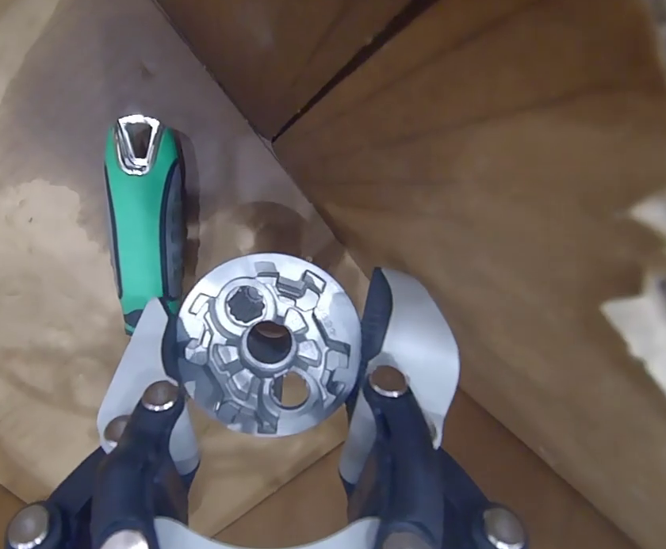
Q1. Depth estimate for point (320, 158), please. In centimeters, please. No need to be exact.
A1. 11cm

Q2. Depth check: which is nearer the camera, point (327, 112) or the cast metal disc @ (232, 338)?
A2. point (327, 112)

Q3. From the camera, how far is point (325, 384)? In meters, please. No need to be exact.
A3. 0.10m

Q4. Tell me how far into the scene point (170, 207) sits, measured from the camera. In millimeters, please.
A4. 137mm

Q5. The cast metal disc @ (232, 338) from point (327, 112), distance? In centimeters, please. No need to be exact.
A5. 6cm

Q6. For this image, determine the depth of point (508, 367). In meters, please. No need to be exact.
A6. 0.10m

